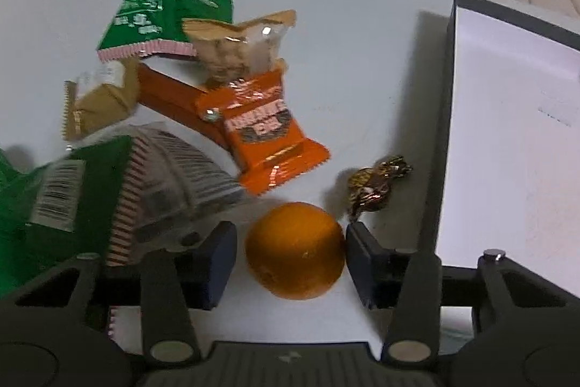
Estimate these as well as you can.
Query: If you're looking at the wrapped candy at (374, 182) in the image and want to look at the nut pouch next, which way do you shift your gaze, left or right?
A. right
B. left
Result: B.
Query: Which side edge of the image, right or left, would the gold packet at (99, 102) reach first if pushed sideways along the shortest route out?
A. right
B. left
Result: B.
Query: Which of the orange at (295, 258) or the wrapped candy at (374, 182) could a straight wire from the camera reach using the shorter length?
A. the orange
B. the wrapped candy
Result: A.
Query: When the wrapped candy at (374, 182) is spotted after the nut pouch during a straight side-to-side glance across the photo, toward which side, left or right, is the glance moving?
A. left
B. right
Result: B.
Query: Using top-left origin pixel coordinates, which of the nut pouch or the orange at (295, 258) has the maximum vertical coordinate?
A. the nut pouch
B. the orange
Result: B.
Query: Under the rule 'ignore the gold packet at (99, 102) unless it is the farther of it and the orange at (295, 258) from the lens', is the gold packet at (99, 102) ignored?
A. yes
B. no
Result: B.
